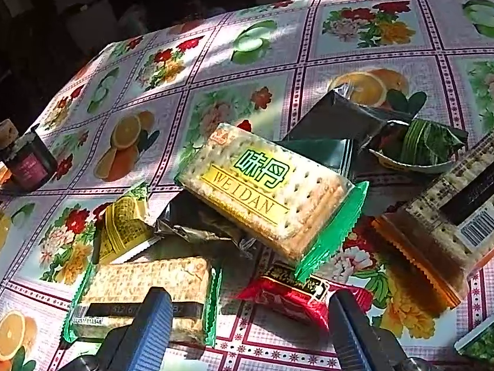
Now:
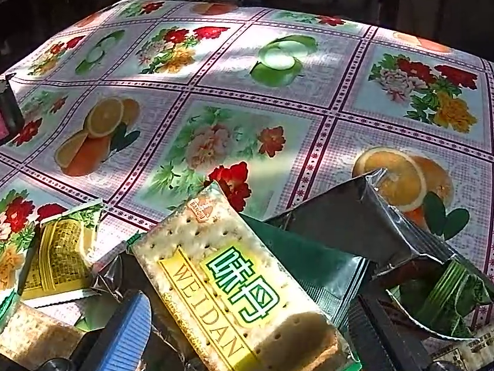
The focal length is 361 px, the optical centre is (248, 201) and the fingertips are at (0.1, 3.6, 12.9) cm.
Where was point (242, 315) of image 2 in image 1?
[267, 185]
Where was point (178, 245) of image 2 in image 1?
[210, 163]
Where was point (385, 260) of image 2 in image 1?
[363, 134]
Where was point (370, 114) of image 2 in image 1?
[330, 55]
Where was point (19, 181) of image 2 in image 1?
[69, 200]
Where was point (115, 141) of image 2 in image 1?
[141, 144]
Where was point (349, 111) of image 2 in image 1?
[313, 59]
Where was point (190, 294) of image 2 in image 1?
[227, 187]
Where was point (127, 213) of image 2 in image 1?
[167, 186]
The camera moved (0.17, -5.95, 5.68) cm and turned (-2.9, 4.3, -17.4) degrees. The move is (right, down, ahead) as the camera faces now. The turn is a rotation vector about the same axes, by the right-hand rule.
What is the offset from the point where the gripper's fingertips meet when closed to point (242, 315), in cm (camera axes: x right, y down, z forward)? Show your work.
Match in image 1: (267, 185)
Lens distortion: small
With the camera's turn undone = (267, 185) rotated by (2.9, -4.3, 17.4) degrees = (247, 169)
Shift in y = 169 - 315 = -146 px
Pixels from centre = 169 - 201 = -32 px
Depth = (focal length * move down - pixels from centre * move ahead) / shift = (361 * (-5.95) - (-32) * 5.68) / (-146) = (-2147.95 - (-181.76)) / (-146) = -1966.19 / (-146) = 13.5 cm
Right of the camera = (x - centre x) * depth / focal length = (242 - 248) * 13.5 / 361 = -0.2 cm
Down from the camera = (y - centre y) * depth / focal length = (315 - 201) * 13.5 / 361 = 4.3 cm
From the fingertips = (right, down, depth) - fingertips = (-0.2, 4.3, 13.5) - (0.1, 3.6, 12.9) = (-0.3, 0.7, 0.6) cm
Would the fingertips close on that exact spot? yes
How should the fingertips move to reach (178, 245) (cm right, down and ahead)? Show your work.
Match in image 1: (210, 163)
Lens distortion: small
With the camera's turn undone = (210, 163) rotated by (2.9, -4.3, 17.4) degrees = (199, 130)
Shift in y = 130 - 245 = -115 px
Pixels from centre = 130 - 201 = -71 px
Depth = (focal length * move down - pixels from centre * move ahead) / shift = (361 * (-5.95) - (-71) * 5.68) / (-115) = (-2147.95 - (-403.28)) / (-115) = -1744.67 / (-115) = 15.2 cm
Right of the camera = (x - centre x) * depth / focal length = (178 - 248) * 15.2 / 361 = -2.9 cm
Down from the camera = (y - centre y) * depth / focal length = (245 - 201) * 15.2 / 361 = 1.9 cm
From the fingertips = (right, down, depth) - fingertips = (-2.9, 1.9, 15.2) - (0.1, 3.6, 12.9) = (-3.0, -1.7, 2.3) cm
Would the fingertips close on that exact spot? no
